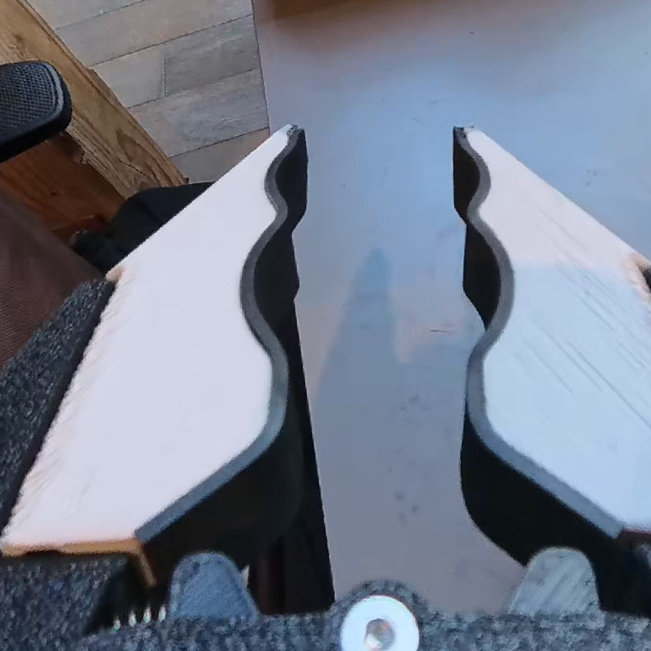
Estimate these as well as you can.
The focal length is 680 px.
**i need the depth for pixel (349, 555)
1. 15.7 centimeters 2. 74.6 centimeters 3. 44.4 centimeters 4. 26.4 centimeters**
4.

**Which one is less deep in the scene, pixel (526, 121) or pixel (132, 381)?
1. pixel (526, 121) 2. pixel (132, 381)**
2.

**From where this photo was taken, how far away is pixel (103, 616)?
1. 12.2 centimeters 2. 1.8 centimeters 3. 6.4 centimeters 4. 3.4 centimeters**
3.

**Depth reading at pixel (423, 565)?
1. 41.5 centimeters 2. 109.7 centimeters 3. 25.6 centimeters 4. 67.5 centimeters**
3.

